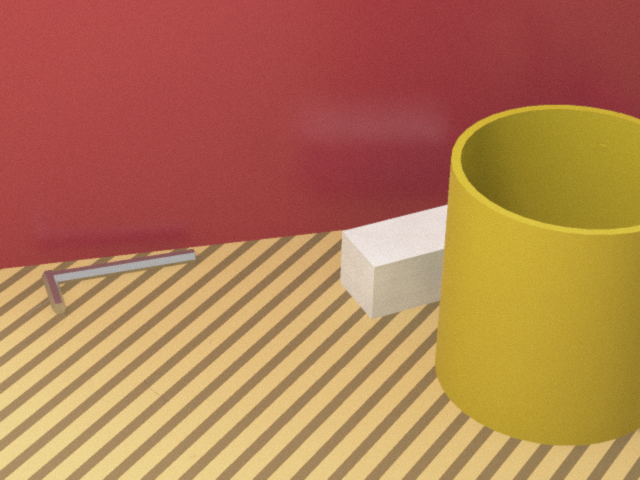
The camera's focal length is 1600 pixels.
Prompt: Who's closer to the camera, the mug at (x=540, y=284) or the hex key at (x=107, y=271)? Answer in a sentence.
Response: The mug is closer to the camera.

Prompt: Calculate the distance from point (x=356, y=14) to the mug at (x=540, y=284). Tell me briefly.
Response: roughly 0.142 m

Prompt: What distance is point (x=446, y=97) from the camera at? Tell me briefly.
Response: Maybe 0.619 m.

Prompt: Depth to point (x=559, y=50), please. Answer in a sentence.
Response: It's roughly 0.619 m from the lens.

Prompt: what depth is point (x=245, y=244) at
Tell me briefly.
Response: Around 0.631 m.

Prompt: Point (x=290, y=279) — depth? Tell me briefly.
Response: 0.612 m or so.

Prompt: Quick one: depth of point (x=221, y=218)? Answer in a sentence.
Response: Point (x=221, y=218) sits about 0.624 m away.

